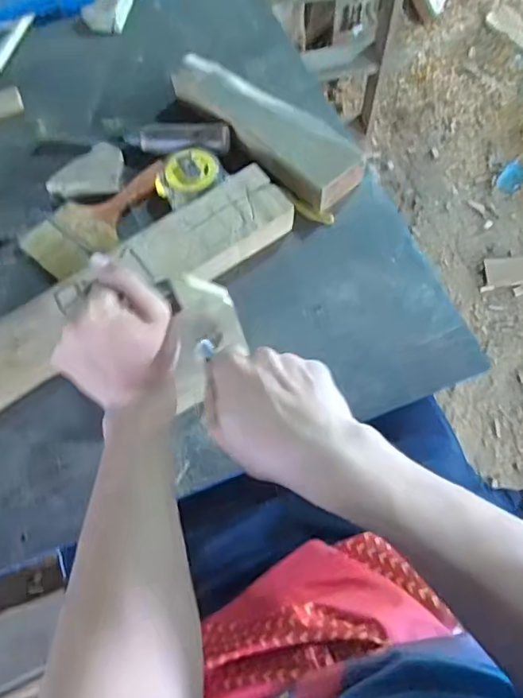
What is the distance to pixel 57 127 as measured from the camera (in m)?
0.648

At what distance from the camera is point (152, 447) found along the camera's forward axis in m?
0.391

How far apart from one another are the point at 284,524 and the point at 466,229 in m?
1.220

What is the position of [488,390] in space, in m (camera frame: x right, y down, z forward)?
(0.536, 0.098, 1.288)

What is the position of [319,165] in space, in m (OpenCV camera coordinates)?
(0.061, -0.191, 0.569)

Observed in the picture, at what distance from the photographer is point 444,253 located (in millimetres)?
1459

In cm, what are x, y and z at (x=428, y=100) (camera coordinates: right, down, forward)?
(50.6, -75.1, 164.9)

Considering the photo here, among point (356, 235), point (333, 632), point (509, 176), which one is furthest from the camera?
point (509, 176)

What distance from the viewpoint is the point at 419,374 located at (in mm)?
498

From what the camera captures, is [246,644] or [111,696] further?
[246,644]

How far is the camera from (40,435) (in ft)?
1.664

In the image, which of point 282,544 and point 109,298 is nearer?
point 109,298

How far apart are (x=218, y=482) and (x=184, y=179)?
315 millimetres

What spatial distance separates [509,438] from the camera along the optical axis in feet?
4.079

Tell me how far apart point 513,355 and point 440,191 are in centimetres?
51.8

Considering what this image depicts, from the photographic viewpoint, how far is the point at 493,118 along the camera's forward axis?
1625 millimetres

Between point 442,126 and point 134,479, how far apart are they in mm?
1584

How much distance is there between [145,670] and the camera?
292mm

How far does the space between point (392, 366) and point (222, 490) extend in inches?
7.81

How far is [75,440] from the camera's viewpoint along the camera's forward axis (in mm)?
497

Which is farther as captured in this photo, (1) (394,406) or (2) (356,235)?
(2) (356,235)

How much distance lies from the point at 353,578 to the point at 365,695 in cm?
10.1

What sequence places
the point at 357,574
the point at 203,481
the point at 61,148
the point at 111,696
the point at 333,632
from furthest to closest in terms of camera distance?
the point at 61,148
the point at 203,481
the point at 357,574
the point at 333,632
the point at 111,696
